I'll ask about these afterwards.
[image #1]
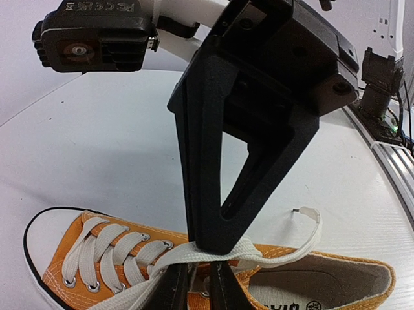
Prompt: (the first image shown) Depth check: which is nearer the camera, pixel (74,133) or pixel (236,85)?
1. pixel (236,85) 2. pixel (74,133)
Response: 1

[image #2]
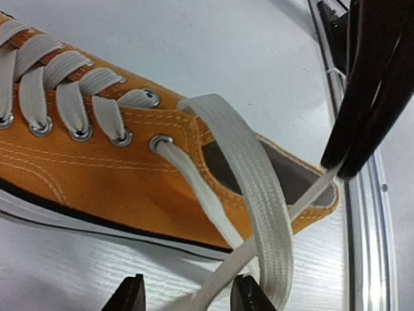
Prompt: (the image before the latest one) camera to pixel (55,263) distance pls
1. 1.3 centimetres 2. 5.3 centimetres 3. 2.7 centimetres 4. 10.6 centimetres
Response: 4

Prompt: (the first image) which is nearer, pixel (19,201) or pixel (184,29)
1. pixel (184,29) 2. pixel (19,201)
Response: 1

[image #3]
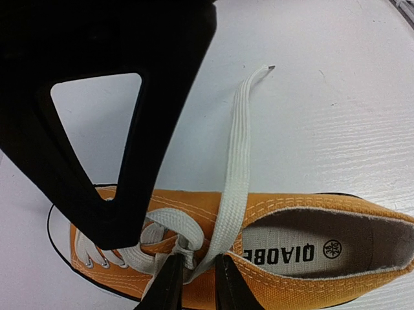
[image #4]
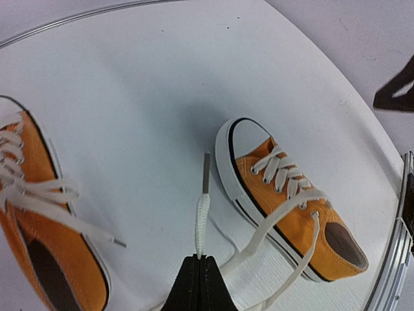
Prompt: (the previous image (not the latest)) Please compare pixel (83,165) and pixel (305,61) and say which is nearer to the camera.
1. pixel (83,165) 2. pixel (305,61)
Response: 2

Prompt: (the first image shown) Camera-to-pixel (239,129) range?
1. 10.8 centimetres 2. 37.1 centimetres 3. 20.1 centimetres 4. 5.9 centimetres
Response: 1

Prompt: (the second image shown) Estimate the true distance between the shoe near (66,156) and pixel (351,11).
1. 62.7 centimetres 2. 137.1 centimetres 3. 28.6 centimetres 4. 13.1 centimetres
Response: 4

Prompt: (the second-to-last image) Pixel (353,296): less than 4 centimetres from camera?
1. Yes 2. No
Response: 2

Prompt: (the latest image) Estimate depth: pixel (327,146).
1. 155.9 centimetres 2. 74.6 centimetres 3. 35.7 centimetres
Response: 3

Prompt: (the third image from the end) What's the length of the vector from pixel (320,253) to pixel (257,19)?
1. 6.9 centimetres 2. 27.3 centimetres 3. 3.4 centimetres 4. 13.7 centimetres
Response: 2

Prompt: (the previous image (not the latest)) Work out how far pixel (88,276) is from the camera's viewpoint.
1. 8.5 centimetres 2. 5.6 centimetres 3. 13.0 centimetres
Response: 3

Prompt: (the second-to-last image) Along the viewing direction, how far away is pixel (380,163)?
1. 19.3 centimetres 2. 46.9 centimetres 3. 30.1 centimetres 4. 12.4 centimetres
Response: 4

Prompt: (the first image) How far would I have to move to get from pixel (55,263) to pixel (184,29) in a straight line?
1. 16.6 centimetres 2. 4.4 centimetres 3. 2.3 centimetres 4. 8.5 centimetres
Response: 1

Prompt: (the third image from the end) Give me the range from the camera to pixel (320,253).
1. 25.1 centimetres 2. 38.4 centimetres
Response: 1

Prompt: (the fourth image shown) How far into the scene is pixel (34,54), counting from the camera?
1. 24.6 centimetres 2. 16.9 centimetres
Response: 1

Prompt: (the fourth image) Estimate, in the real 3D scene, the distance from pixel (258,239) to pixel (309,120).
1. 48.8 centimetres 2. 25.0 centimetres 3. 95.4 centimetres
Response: 2

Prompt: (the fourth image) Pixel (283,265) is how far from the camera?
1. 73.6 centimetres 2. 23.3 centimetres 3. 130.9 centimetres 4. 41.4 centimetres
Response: 2

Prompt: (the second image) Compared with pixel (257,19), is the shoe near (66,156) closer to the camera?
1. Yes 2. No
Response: 1

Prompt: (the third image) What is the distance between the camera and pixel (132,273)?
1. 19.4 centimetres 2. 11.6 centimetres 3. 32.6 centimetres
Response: 2

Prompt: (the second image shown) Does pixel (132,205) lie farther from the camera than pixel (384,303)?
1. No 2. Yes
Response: 1

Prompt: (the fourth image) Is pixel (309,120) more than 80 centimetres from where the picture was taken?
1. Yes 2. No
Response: 2

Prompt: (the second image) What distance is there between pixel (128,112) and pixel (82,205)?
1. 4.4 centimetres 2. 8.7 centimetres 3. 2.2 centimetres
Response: 1

